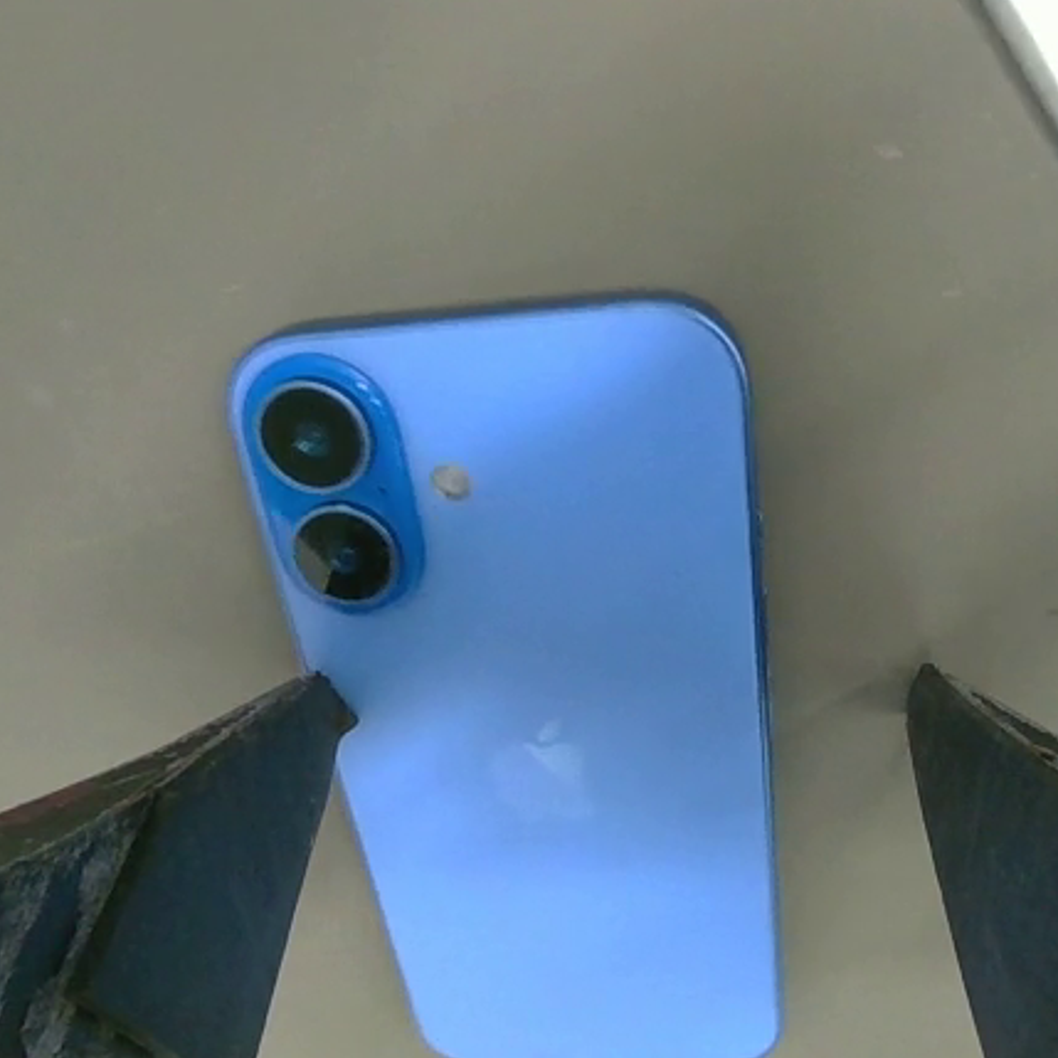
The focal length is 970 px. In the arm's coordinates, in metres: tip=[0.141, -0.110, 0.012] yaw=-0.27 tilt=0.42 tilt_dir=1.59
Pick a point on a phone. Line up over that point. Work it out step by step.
Phone: at (506, 494)
Spot straight below the gripper: (622, 693)
Gap right in the image ≈ -0.016 m
Gap up in the image ≈ 0.032 m
Image right, in the arm's axes = (cos(yaw), sin(yaw)) = (cos(-0.27), sin(-0.27)) = (0.964, -0.267)
Image up, in the arm's axes = (-sin(yaw), cos(yaw)) = (0.267, 0.964)
Move = gap right × image right + gap up × image up = -0.016 × (0.964, -0.267) + 0.032 × (0.267, 0.964) = (-0.007, 0.035) m
Goal = tip + move = (0.141, -0.110) + (-0.007, 0.035) = (0.134, -0.075) m
Distance to move = √((-0.007)² + 0.035²) = 0.036 m
Lined up already (within 0.02 m)? 0.036 ≥ 0.02, so no
